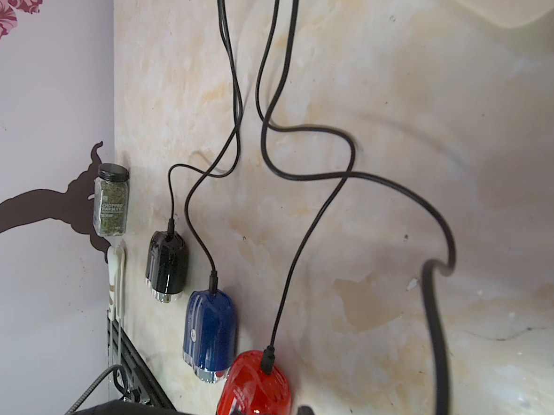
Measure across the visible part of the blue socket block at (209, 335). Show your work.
Physical span: about 4.7 cm
Endpoints: (184, 334), (236, 338)
Apparent span = sqrt((236 - 184)^2 + (338 - 334)^2) = 52 px
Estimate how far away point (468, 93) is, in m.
0.13
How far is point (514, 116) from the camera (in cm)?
11.8
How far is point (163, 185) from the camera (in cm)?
39.9
